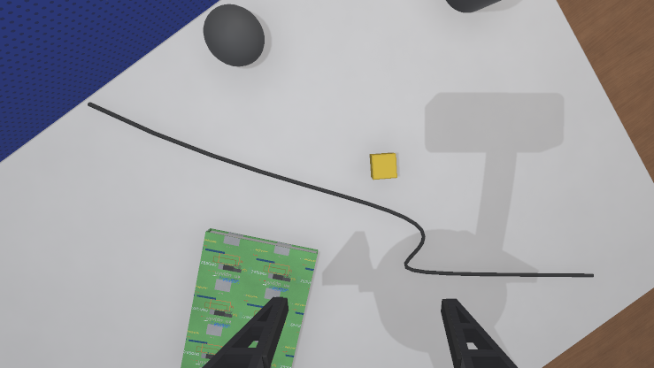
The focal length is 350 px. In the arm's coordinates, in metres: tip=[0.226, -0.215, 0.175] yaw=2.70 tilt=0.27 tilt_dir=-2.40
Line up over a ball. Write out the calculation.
Ball: pixel (234, 35)
Where the gripper would land: (349, 205)
Error right in the image ≈ -0.108 m
Error up in the image ≈ 0.172 m
Image right, in the arm's axes = (cos(yaw), sin(yaw)) = (cos(2.70), sin(2.70)) = (-0.904, 0.427)
Image up, in the arm's axes = (-sin(yaw), cos(yaw)) = (-0.427, -0.904)
Move = error right × image right + error up × image up = -0.108 × (-0.904, 0.427) + 0.172 × (-0.427, -0.904) = (0.024, -0.202) m
Target = tip + move = (0.226, -0.215) + (0.024, -0.202) = (0.250, -0.417) m
Distance to move = √(0.024² + (-0.202)²) = 0.203 m
Lined up before moving (within 0.02 m)? 0.203 ≥ 0.02, so no
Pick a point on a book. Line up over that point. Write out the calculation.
Book: pixel (240, 294)
Where the gripper would land: (349, 205)
Error right in the image ≈ -0.127 m
Error up in the image ≈ -0.101 m
Image right, in the arm's axes = (cos(yaw), sin(yaw)) = (cos(2.70), sin(2.70)) = (-0.904, 0.427)
Image up, in the arm's axes = (-sin(yaw), cos(yaw)) = (-0.427, -0.904)
Move = error right × image right + error up × image up = -0.127 × (-0.904, 0.427) + (-0.101) × (-0.427, -0.904) = (0.158, 0.037) m
Target = tip + move = (0.226, -0.215) + (0.158, 0.037) = (0.384, -0.178) m
Distance to move = √(0.158² + 0.037²) = 0.162 m
Lined up before moving (within 0.02 m)? 0.162 ≥ 0.02, so no
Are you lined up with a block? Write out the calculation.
Block: pixel (383, 165)
Where the gripper would land: (349, 205)
Error right in the image ≈ 0.037 m
Error up in the image ≈ 0.051 m
Image right, in the arm's axes = (cos(yaw), sin(yaw)) = (cos(2.70), sin(2.70)) = (-0.904, 0.427)
Image up, in the arm's axes = (-sin(yaw), cos(yaw)) = (-0.427, -0.904)
Move = error right × image right + error up × image up = 0.037 × (-0.904, 0.427) + 0.051 × (-0.427, -0.904) = (-0.055, -0.030) m
Target = tip + move = (0.226, -0.215) + (-0.055, -0.030) = (0.171, -0.245) m
Distance to move = √((-0.055)² + (-0.030)²) = 0.063 m
Lined up (within 0.02 m)? 0.063 ≥ 0.02, so no
